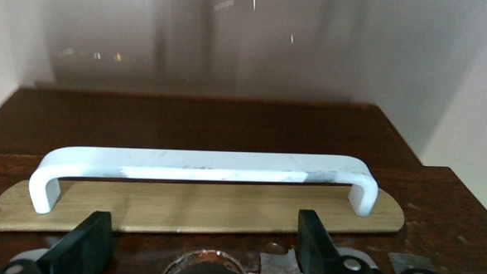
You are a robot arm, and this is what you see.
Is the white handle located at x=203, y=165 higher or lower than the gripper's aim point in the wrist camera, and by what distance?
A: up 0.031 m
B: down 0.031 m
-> A
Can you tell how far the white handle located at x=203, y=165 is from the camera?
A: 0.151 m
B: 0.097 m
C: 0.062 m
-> A
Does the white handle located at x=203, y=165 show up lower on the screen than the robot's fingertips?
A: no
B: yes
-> A
